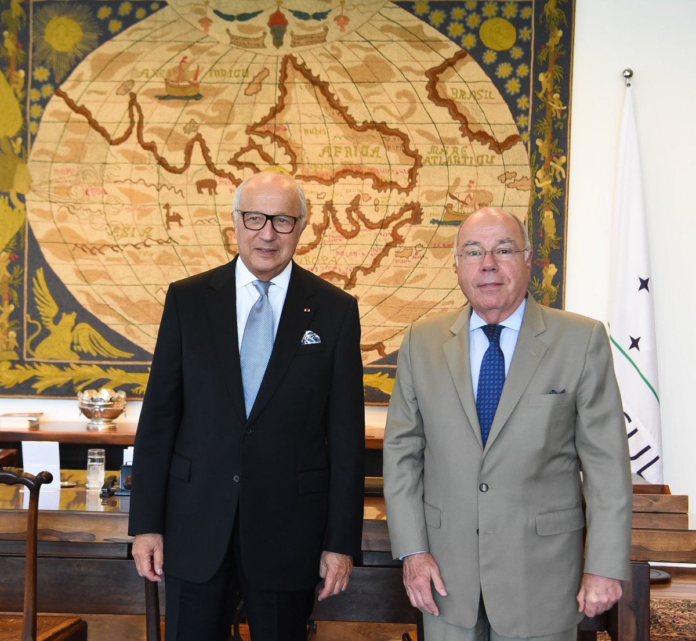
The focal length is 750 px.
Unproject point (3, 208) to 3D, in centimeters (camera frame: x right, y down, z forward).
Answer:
(-187, -61, 410)

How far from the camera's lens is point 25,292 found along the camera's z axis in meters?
4.11

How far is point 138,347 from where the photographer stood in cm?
409

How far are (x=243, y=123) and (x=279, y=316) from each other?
7.50 feet

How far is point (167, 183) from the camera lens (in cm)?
405

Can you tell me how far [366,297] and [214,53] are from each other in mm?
1549

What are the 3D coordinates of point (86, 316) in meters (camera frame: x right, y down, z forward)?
(-1.42, -0.02, 4.10)

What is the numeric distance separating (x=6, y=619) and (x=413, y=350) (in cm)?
167

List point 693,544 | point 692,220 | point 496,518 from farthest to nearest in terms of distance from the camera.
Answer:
point 692,220
point 693,544
point 496,518

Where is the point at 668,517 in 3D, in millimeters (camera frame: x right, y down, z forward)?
(1015, 622, 2389)

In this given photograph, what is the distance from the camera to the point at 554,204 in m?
3.95

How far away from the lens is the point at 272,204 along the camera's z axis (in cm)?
198

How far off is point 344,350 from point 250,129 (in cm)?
235

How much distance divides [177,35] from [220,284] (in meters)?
2.55

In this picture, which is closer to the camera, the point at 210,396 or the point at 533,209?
the point at 210,396

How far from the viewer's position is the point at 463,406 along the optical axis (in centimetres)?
184

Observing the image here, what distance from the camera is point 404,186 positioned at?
3992 mm

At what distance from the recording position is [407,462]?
192cm

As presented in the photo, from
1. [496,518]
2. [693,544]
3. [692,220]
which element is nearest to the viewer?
[496,518]

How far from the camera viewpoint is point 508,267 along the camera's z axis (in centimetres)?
188

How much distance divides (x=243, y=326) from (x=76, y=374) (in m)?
2.42

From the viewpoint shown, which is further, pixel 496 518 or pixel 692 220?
pixel 692 220

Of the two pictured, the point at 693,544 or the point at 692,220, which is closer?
the point at 693,544
